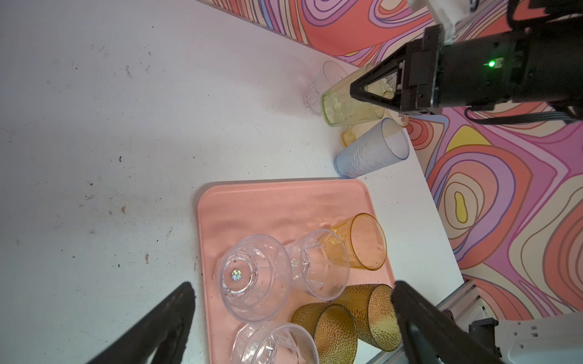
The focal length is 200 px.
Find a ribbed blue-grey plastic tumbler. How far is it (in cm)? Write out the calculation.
Pixel: (381, 148)
Edge pixels: (364, 134), (377, 169)
Apparent span = √((377 - 364)² + (169 - 134)²) = 37 px
Physical span ≈ 7.0 cm
Depth = focal length × physical span / apparent span = 200 × 7.0 / 37 = 37.8 cm
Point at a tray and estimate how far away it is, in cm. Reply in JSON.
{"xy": [282, 210], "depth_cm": 36.5}
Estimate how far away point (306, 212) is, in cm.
39.0
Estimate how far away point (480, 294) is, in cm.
61.9
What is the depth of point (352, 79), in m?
0.299
